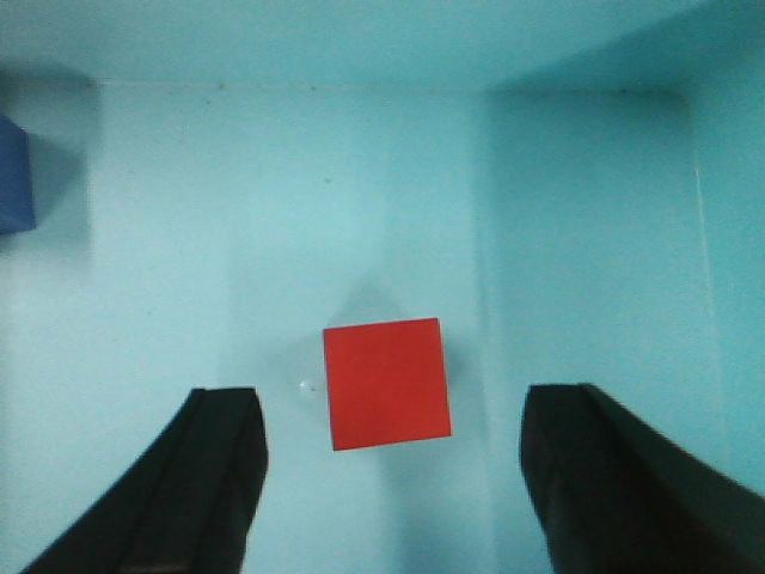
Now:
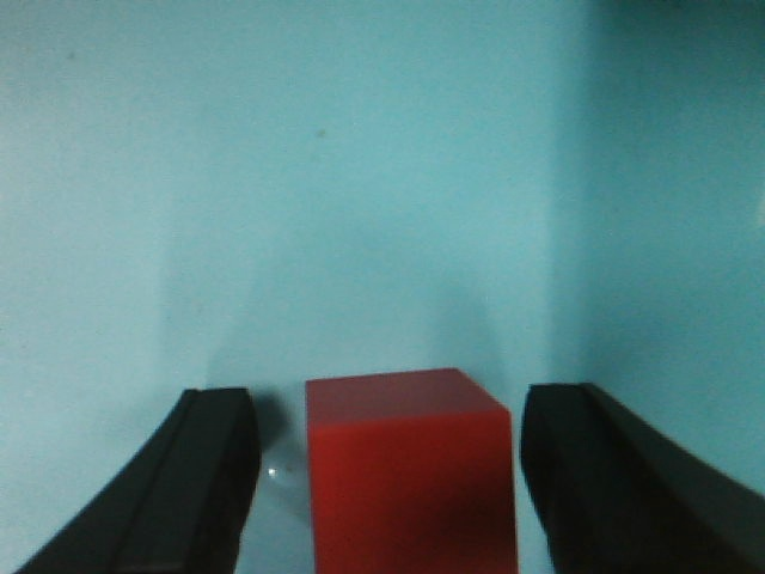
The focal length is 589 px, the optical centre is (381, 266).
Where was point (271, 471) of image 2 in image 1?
[302, 389]
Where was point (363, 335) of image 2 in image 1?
[361, 301]
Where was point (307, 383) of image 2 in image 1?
[324, 330]
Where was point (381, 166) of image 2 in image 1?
[368, 193]
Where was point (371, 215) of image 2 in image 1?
[362, 224]
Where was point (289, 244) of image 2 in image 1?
[311, 244]
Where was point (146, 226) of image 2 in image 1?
[221, 236]
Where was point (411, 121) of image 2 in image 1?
[385, 164]
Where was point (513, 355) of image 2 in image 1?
[463, 312]
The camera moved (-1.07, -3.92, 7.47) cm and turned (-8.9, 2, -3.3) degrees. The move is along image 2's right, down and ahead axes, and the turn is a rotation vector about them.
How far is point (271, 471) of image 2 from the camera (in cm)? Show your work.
In image 1: (302, 389)
Lens distortion: small
Without the rotation = (302, 389) rotated by (8.9, -2, 3.3) degrees = (278, 291)
Parallax in y = 291 − 471 = -180 px
Pixels from centre = 291 − 266 = 25 px
Depth = (focal length × move down − pixels from centre × move ahead) ÷ parallax = (589 × (-3.92) − 25 × 7.47) ÷ (-180) = (-2308.88 − 186.75) ÷ (-180) = -2495.63 ÷ (-180) = 13.9 cm
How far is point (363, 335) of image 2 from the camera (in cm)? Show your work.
In image 1: (361, 301)
Lens distortion: small
Without the rotation = (361, 301) rotated by (8.9, -2, 3.3) degrees = (341, 207)
Parallax in y = 207 − 335 = -128 px
Pixels from centre = 207 − 266 = -59 px
Depth = (focal length × move down − pixels from centre × move ahead) ÷ parallax = (589 × (-3.92) − (-59) × 7.47) ÷ (-128) = (-2308.88 − (-440.73)) ÷ (-128) = -1868.15 ÷ (-128) = 14.6 cm
